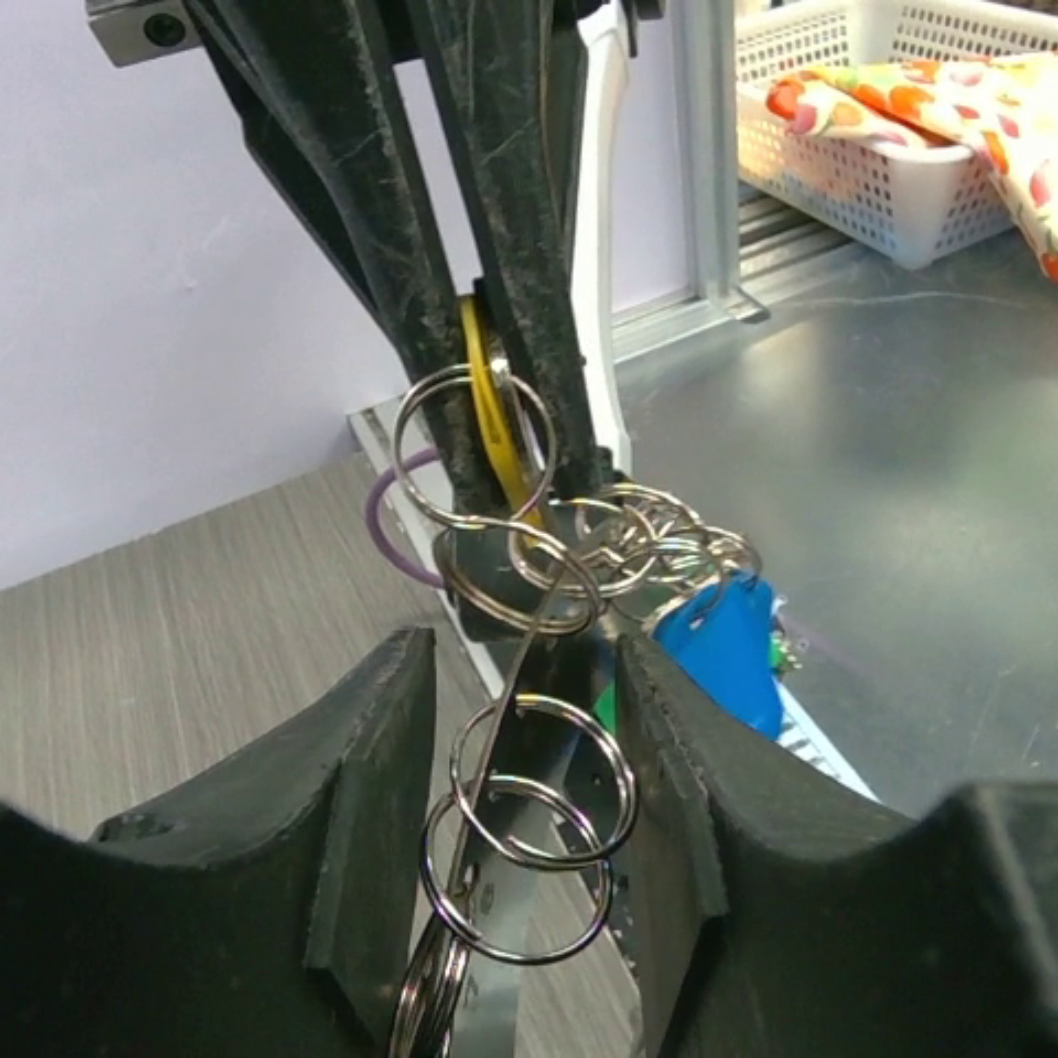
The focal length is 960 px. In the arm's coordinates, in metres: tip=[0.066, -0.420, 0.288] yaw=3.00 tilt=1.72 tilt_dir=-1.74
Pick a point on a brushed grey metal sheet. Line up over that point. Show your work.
Brushed grey metal sheet: pixel (1034, 530)
Where the gripper would land: (521, 649)
Error right in the image ≈ 0.221 m
Error up in the image ≈ 0.284 m
Image right, in the arm's axes = (cos(yaw), sin(yaw)) = (cos(3.00), sin(3.00)) = (-0.990, 0.141)
Image up, in the arm's axes = (-sin(yaw), cos(yaw)) = (-0.141, -0.990)
Move = error right × image right + error up × image up = 0.221 × (-0.990, 0.141) + 0.284 × (-0.141, -0.990) = (-0.259, -0.250) m
New position = tip + move = (0.066, -0.420) + (-0.259, -0.250) = (-0.193, -0.670) m
Length of the move = √((-0.259)² + (-0.250)²) = 0.360 m
Lined up to begin with (within 0.02 m)? 0.360 ≥ 0.02, so no
